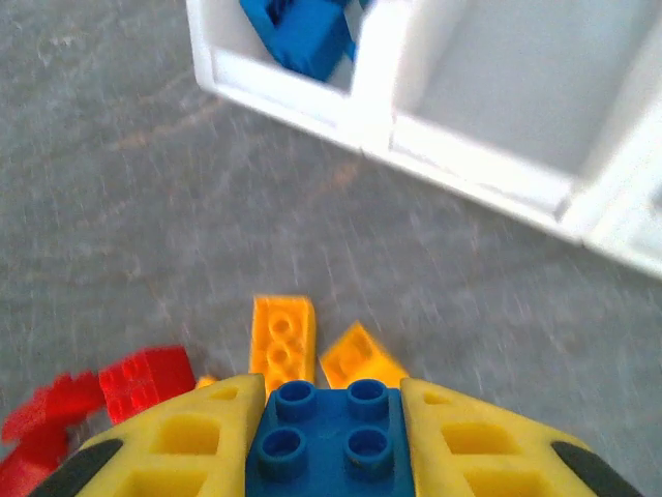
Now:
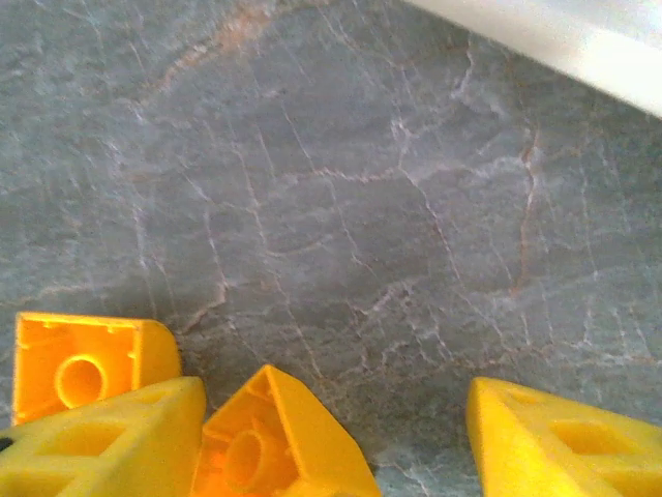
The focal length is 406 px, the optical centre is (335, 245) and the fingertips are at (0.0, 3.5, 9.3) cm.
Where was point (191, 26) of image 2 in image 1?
[319, 175]
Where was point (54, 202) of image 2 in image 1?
[254, 254]
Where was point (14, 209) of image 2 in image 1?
[235, 257]
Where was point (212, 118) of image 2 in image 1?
[329, 215]
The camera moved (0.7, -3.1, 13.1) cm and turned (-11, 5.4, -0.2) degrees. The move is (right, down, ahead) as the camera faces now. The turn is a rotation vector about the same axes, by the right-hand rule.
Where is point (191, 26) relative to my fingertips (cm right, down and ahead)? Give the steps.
Match in image 1: (319, 175)
Lens distortion: small
With the camera's turn undone = (319, 175) rotated by (11, -5.4, 0.2) degrees = (279, 90)
Disparity in x = 279 − 191 = 88 px
Pixels from centre = 279 − 335 = -56 px
Depth = (focal length × move right − pixels from centre × move ahead) ÷ disparity = (406 × 0.7 − (-56) × 13.1) ÷ 88 = (284.2 − (-733.6)) ÷ 88 = 1017.8 ÷ 88 = 11.6 cm
Right of the camera = (x − centre x) × depth ÷ focal length = (191 − 335) × 11.6 ÷ 406 = -4.1 cm
Down from the camera = (y − centre y) × depth ÷ focal length = (26 − 245) × 11.6 ÷ 406 = -6.3 cm
Offset = (right, down, depth) − fingertips = (-4.1, -6.3, 11.6) − (0.0, 3.5, 9.3) = (-4.1, -9.8, 2.3) cm
Would closing now pinch that exact spot? no
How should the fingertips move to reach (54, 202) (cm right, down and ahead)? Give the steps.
Match in image 1: (254, 254)
Lens distortion: small
With the camera's turn undone = (254, 254) rotated by (11, -5.4, 0.2) degrees = (212, 174)
Disparity in x = 212 − 54 = 158 px
Pixels from centre = 212 − 335 = -123 px
Depth = (focal length × move right − pixels from centre × move ahead) ÷ disparity = (406 × 0.7 − (-123) × 13.1) ÷ 158 = (284.2 − (-1611.3)) ÷ 158 = 1895.5 ÷ 158 = 12.0 cm
Right of the camera = (x − centre x) × depth ÷ focal length = (54 − 335) × 12.0 ÷ 406 = -8.3 cm
Down from the camera = (y − centre y) × depth ÷ focal length = (202 − 245) × 12.0 ÷ 406 = -1.3 cm
Offset = (right, down, depth) − fingertips = (-8.3, -1.3, 12.0) − (0.0, 3.5, 9.3) = (-8.3, -4.8, 2.7) cm
Would closing now pinch that exact spot? no
